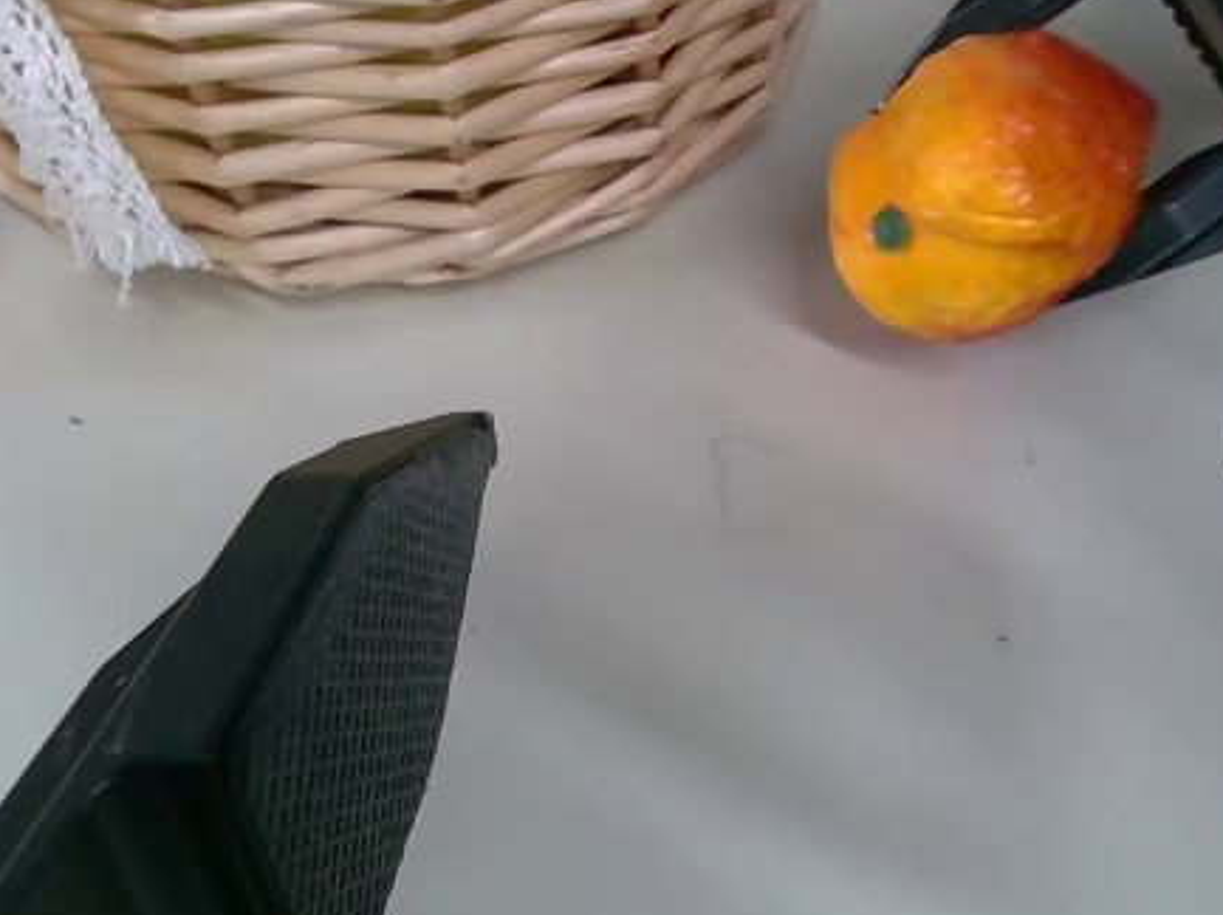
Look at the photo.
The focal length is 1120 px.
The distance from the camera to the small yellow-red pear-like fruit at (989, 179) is 0.17 metres.
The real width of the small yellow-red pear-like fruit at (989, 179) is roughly 0.05 metres.
